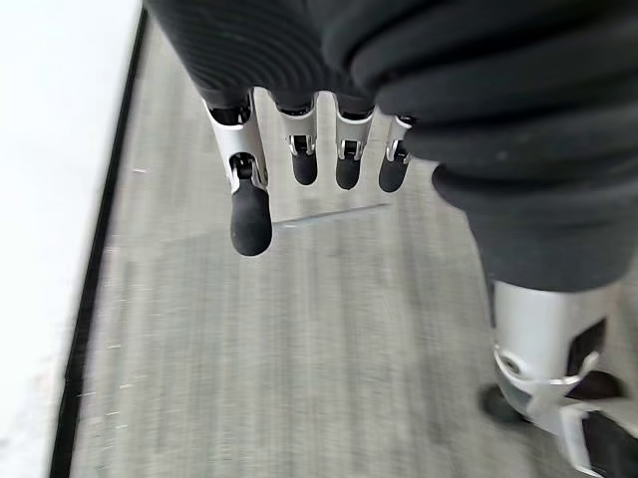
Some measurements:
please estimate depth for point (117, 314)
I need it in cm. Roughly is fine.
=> 59cm.
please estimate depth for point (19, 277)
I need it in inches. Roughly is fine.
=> 20in.
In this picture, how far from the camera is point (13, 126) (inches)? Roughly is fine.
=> 21in.
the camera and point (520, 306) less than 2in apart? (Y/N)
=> N.
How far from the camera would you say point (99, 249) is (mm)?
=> 637mm.
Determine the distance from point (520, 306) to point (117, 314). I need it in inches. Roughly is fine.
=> 27in.
